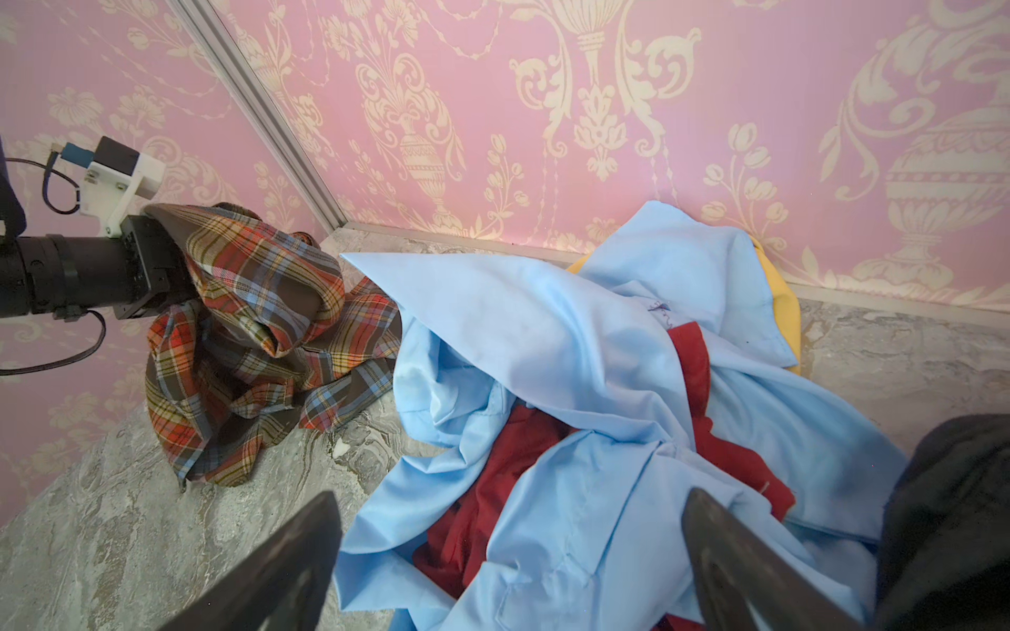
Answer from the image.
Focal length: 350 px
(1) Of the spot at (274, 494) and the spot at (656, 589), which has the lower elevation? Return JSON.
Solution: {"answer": "spot at (274, 494)"}
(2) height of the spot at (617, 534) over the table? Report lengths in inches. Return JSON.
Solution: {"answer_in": 4.5}
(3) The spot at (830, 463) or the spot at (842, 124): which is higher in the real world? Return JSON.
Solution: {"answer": "spot at (842, 124)"}
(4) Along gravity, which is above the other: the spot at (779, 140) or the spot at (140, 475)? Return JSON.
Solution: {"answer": "spot at (779, 140)"}
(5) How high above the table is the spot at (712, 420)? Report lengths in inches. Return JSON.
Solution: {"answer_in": 1.7}
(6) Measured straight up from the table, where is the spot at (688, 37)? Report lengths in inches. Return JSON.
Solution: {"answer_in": 8.5}
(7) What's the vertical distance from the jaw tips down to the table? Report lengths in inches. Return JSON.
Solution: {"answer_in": 8.2}
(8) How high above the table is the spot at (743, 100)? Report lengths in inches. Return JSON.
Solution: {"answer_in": 6.6}
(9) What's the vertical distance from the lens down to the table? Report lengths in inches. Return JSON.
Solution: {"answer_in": 12.1}
